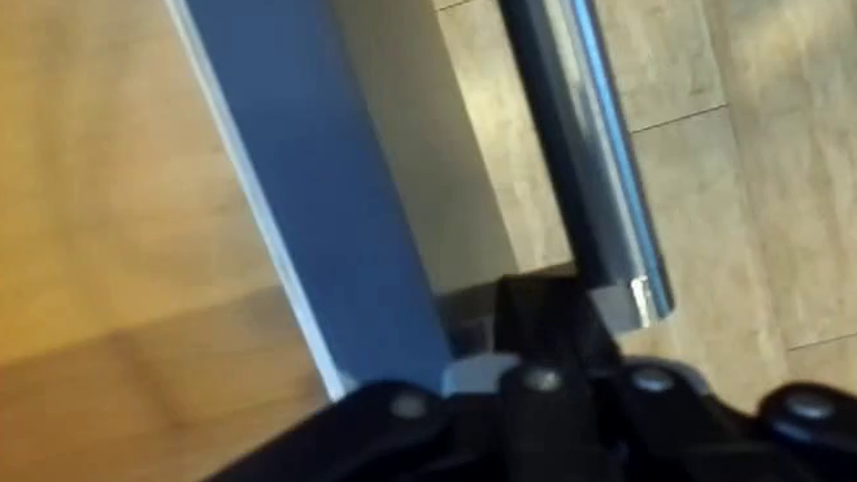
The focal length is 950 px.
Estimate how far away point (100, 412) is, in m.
0.291
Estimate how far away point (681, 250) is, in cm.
101.3
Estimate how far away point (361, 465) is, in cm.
10.8
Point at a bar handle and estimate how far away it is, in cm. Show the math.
Location: (553, 51)
Edges: (514, 53), (600, 30)
Span in the image = √((600 − 514)² + (53 − 30)²) = 89 px
Physical span ≈ 1.4 cm
Depth = focal length × physical span / span in the image = 950 × 1.4 / 89 = 14.9 cm
